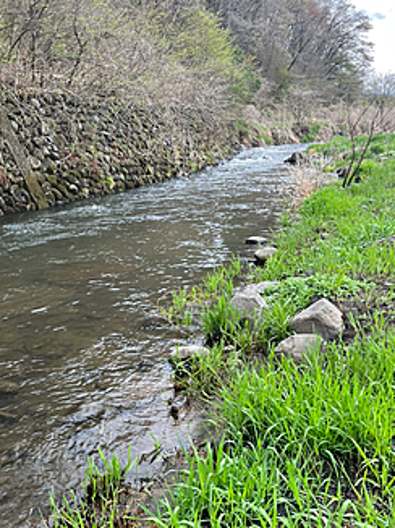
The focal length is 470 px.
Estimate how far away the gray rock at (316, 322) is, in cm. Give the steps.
Opposite edges: (288, 322), (343, 322)
True span ≈ 37.3 cm
Span in the image = 343 - 288 = 55 px
Distance = focal length × true span / span in the image = 470 × 37.3 / 55 = 318.7 cm
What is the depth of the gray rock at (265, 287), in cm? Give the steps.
Opposite edges: (247, 288), (279, 281)
True span ≈ 28.7 cm
Span in the image = √((279 - 247)² + (288 - 281)²) = 33 px
Distance = focal length × true span / span in the image = 470 × 28.7 / 33 = 408.8 cm
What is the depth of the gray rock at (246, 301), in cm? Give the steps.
Opposite edges: (235, 290), (258, 318)
True span ≈ 28.3 cm
Span in the image = √((258 - 235)² + (318 - 290)²) = 36 px
Distance = focal length × true span / span in the image = 470 × 28.3 / 36 = 369.5 cm
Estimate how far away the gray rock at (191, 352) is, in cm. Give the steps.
Opposite edges: (170, 356), (208, 350)
True span ≈ 27.4 cm
Span in the image = √((208 - 170)² + (356 - 350)²) = 38 px
Distance = focal length × true span / span in the image = 470 × 27.4 / 38 = 338.9 cm
